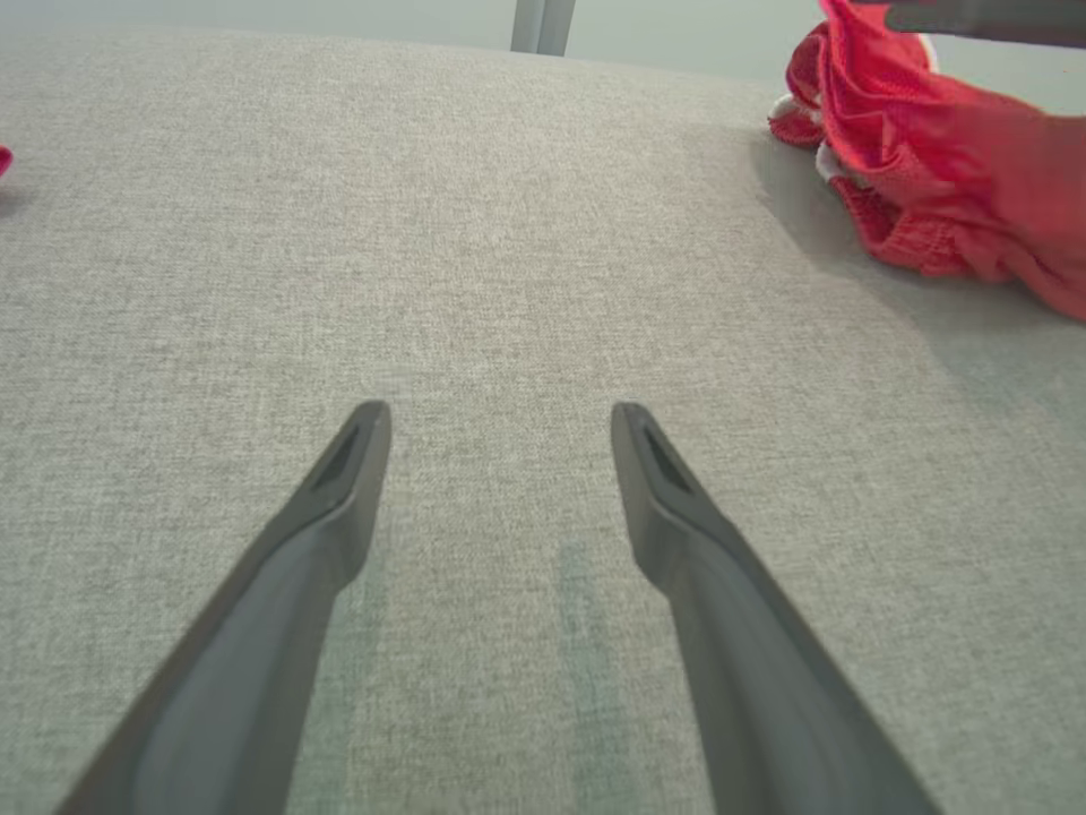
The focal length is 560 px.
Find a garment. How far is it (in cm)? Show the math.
Pixel: (958, 170)
Edge pixels: (947, 275), (1037, 109)
Size in the image = sqrt((1037 - 947)^2 + (275 - 109)^2) = 189 px
Physical size ≈ 6.2 cm
Depth = focal length * physical size / size in the image = 560 * 6.2 / 189 = 18.4 cm
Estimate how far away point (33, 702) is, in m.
0.099
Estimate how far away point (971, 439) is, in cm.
16.6
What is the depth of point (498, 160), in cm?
22.5
